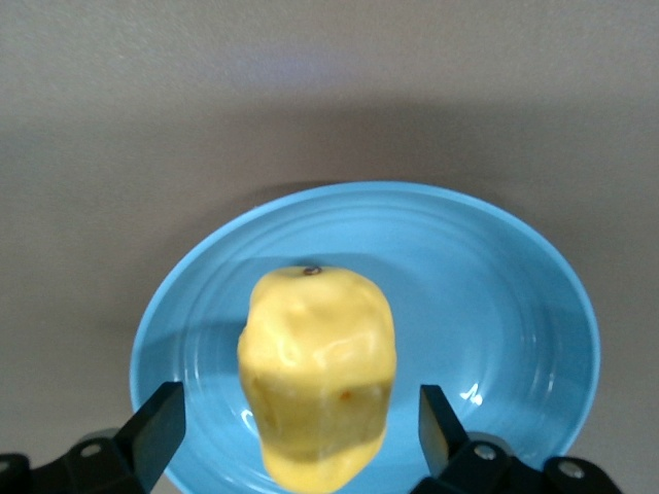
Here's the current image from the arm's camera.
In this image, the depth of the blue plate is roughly 18 cm.
